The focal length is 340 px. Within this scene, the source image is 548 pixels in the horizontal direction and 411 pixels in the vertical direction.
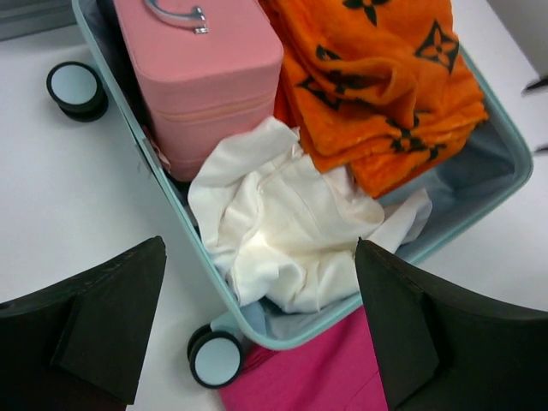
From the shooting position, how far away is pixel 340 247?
1.177 feet

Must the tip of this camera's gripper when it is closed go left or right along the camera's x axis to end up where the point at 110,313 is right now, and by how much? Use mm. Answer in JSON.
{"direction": "left", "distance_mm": 42}

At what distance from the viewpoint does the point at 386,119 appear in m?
0.356

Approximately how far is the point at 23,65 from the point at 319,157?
1.255 feet

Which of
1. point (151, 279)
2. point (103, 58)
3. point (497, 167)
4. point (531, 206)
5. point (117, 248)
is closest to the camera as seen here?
point (151, 279)

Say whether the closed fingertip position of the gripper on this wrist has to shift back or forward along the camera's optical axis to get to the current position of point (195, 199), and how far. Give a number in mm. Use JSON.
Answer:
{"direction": "forward", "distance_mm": 173}

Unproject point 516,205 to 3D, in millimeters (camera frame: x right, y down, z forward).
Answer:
(397, -1, 551)

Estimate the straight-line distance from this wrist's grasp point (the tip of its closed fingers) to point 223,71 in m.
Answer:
0.171

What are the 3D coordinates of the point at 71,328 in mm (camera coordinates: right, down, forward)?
(-49, 29, 79)

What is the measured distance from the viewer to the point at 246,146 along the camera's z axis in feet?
1.048

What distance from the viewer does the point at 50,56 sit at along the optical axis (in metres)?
0.420

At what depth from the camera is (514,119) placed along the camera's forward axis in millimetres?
605

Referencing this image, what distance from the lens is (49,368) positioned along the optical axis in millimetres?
72

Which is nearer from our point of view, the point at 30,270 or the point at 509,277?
the point at 30,270

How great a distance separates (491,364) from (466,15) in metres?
0.786

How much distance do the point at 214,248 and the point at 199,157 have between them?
0.093 meters

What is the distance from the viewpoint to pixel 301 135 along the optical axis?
34.4cm

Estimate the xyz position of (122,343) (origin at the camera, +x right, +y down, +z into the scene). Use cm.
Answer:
(-4.9, 4.4, 10.6)

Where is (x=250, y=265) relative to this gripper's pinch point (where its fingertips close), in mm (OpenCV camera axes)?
(-19, 38, 173)

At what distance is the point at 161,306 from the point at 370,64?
0.333 meters

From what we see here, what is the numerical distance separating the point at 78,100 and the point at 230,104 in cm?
19.9

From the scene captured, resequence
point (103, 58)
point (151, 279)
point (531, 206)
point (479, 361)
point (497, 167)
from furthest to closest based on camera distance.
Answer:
point (531, 206) > point (497, 167) > point (103, 58) > point (151, 279) > point (479, 361)

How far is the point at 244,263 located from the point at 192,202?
0.250 feet

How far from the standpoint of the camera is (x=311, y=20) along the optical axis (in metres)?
0.336

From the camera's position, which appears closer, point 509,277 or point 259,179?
point 259,179

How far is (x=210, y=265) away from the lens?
0.286 meters

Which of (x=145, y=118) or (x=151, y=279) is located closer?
(x=151, y=279)
